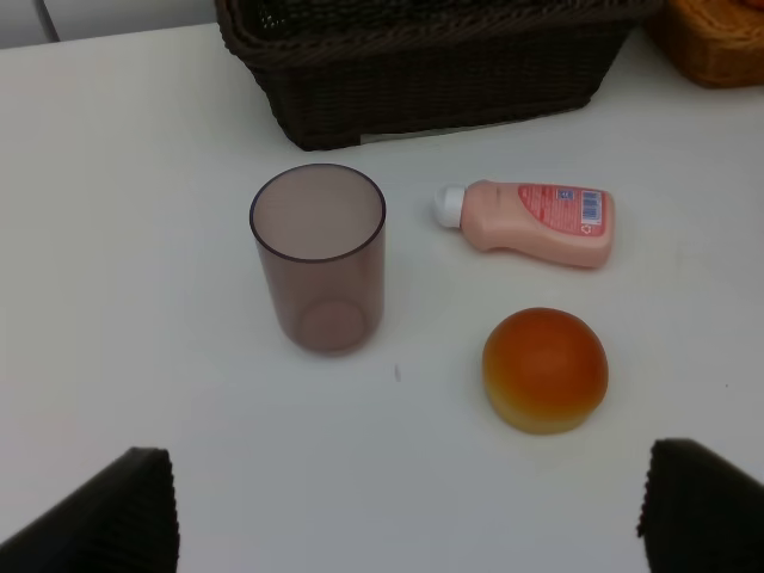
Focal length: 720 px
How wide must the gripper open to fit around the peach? 0.066 m.
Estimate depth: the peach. 0.375 m.
